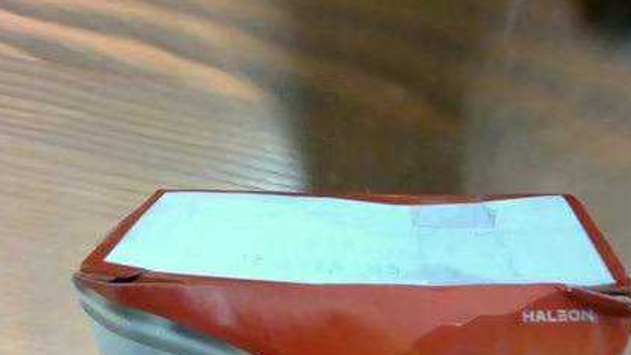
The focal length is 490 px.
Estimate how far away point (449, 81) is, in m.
0.144
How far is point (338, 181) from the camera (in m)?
0.157
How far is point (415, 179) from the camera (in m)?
0.155
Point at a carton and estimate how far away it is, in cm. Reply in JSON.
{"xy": [365, 342], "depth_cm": 5.7}
